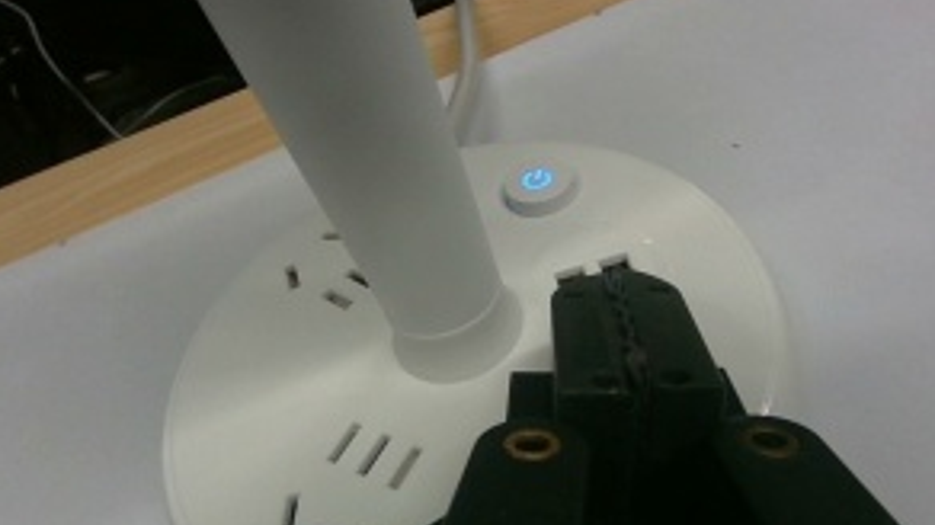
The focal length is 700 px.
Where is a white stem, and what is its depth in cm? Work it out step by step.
Location: (350, 104)
Edges: (295, 160), (433, 79)
Span in the image = sqrt((433 - 295)^2 + (160 - 79)^2) = 160 px
Physical span: about 2.1 cm
Distance = focal length * physical span / span in the image = 700 * 2.1 / 160 = 9.2 cm
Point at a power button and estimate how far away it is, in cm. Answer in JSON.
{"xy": [539, 187], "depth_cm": 15.0}
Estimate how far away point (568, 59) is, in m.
0.24
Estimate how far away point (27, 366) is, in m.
0.20
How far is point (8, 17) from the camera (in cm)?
135.1
